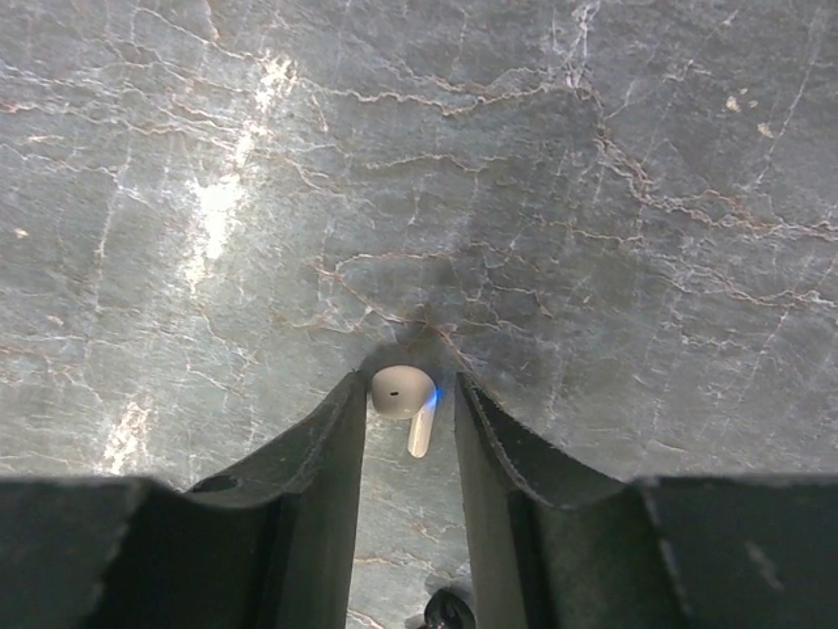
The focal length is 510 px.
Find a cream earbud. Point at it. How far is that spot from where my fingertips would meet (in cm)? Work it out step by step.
Where the fingertips would meet: at (410, 387), depth ≈ 14.9 cm
Cream earbud: at (402, 389), depth ≈ 15.0 cm
Ahead = object depth − fingertip depth = 15.0 − 14.9 = 0.1 cm
Right of the fingertips ≈ -0.2 cm
Down from the fingertips ≈ 0.1 cm
Straight-line distance = √(ahead² + right² + down²) = √(0.1² + (-0.2)² + 0.1²) = 0.2 cm
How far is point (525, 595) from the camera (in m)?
0.062
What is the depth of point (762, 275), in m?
0.136
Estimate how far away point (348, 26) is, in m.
0.121
